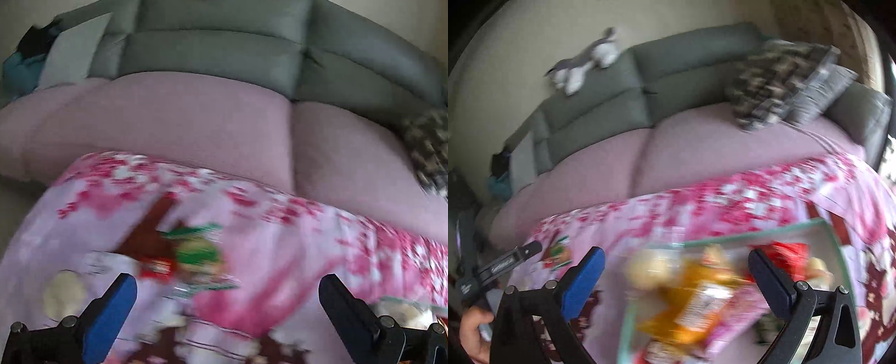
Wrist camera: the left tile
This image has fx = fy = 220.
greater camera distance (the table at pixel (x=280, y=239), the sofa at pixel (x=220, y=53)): The sofa
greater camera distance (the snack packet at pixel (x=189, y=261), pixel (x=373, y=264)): Pixel (x=373, y=264)
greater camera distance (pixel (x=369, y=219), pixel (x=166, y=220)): Pixel (x=369, y=219)
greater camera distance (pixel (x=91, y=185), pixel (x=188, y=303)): Pixel (x=91, y=185)
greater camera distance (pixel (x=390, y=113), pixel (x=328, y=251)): Pixel (x=390, y=113)
